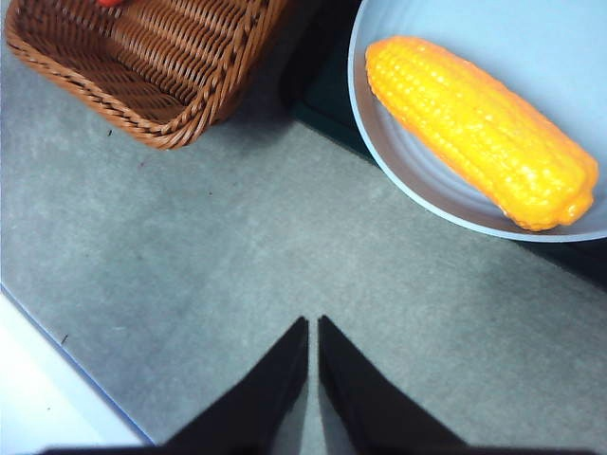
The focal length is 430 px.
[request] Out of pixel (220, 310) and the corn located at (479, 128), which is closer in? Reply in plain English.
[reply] Checking pixel (220, 310) against the corn located at (479, 128), the one with less depth is the corn located at (479, 128).
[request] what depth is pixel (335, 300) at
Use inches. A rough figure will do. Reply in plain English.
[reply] In this image, the depth of pixel (335, 300) is roughly 10 in.
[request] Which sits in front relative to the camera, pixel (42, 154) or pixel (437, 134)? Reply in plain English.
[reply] Of pixel (42, 154) and pixel (437, 134), the camera is closer to pixel (437, 134).
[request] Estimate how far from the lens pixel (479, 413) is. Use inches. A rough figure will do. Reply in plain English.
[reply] In camera coordinates, pixel (479, 413) has a depth of 9 in.
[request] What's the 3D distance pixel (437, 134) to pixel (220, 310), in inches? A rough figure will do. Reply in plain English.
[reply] The distance from pixel (437, 134) to pixel (220, 310) is 7 in.
